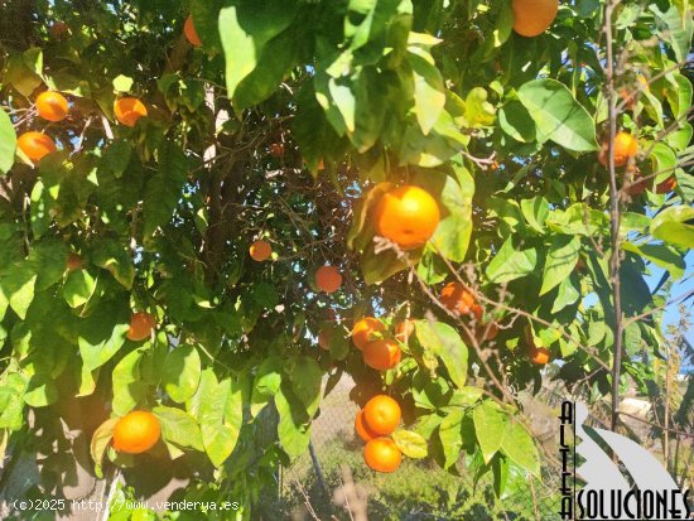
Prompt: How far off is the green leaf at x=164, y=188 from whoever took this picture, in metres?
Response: About 1.068 metres.

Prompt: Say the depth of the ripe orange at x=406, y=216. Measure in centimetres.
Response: About 77.8 centimetres.

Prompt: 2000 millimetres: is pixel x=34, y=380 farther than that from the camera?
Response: No.

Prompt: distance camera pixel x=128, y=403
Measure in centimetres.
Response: About 109.9 centimetres.

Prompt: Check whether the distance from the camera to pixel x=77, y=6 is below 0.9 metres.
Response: No.

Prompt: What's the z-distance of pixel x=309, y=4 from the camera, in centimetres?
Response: About 73.0 centimetres.

